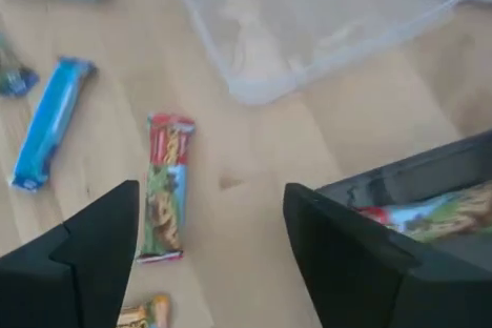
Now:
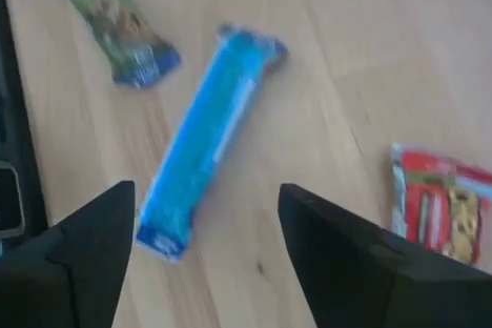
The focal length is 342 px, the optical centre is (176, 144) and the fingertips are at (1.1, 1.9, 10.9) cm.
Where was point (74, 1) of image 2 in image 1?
out of view
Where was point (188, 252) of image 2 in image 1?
[43, 186]
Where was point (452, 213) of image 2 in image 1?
[167, 140]
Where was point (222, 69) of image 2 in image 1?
[57, 80]
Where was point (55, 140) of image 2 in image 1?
out of view
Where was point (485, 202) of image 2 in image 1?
[184, 133]
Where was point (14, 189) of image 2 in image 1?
out of view
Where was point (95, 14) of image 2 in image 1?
out of view
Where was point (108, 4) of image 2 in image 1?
out of view
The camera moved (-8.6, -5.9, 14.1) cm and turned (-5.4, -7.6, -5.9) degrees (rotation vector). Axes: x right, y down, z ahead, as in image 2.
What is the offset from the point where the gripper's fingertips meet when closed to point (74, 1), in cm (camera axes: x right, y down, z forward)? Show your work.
In image 1: out of view, so can't triangulate
Estimated depth ≈ 21.5 cm
Right of the camera = (x − centre x) × depth / focal length = (74 − 176) × 21.5 / 342 = -6.4 cm
Down from the camera = (y − centre y) × depth / focal length = (1 − 144) × 21.5 / 342 = -9.0 cm
From the fingertips = (right, down, depth) − fingertips = (-6.4, -9.0, 21.5) − (1.1, 1.9, 10.9) = (-7.5, -10.9, 10.6) cm
Between the fingers? no
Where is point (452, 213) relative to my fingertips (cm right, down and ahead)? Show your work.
In image 1: (167, 140)
Lens distortion: small
Corrected for the turn = (167, 140) rotated by (5.4, 7.6, 5.9) degrees = (215, 109)
Shift in x = 215 − 452 = -237 px
Pixels from centre = 215 − 176 = 39 px
Depth = (focal length × move right − pixels from centre × move ahead) / shift = (342 × (-8.6) − 39 × 14.1) / (-237) = (-2941.2 − 549.9) / (-237) = -3491.1 / (-237) = 14.7 cm
Right of the camera ≈ 12.1 cm
Down from the camera ≈ 3.0 cm
From the fingertips = (right, down, depth) − fingertips = (12.1, 3.0, 14.7) − (1.1, 1.9, 10.9) = (11.0, 1.1, 3.8) cm
Between the fingers? no
